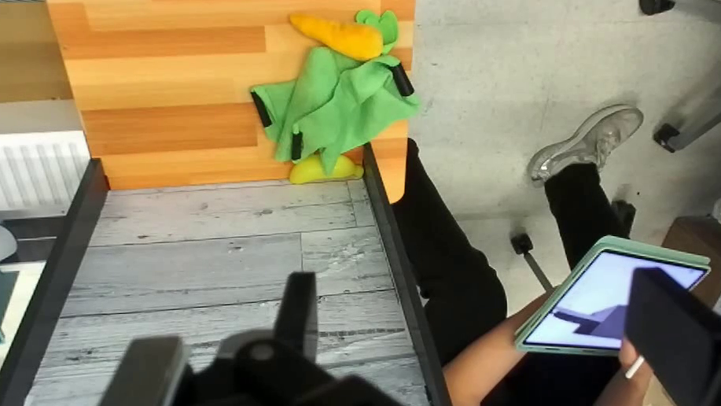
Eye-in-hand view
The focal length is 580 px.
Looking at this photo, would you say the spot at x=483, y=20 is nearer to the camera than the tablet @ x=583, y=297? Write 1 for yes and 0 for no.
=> 0
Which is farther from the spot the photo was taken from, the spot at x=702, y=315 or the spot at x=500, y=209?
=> spot at x=500, y=209
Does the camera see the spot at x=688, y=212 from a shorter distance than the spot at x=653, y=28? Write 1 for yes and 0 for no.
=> 0
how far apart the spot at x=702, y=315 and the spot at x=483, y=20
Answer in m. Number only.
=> 1.23
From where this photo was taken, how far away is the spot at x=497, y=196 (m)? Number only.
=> 1.52
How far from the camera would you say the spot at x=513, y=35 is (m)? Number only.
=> 1.29
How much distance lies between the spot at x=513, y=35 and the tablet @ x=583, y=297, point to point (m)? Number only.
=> 0.70
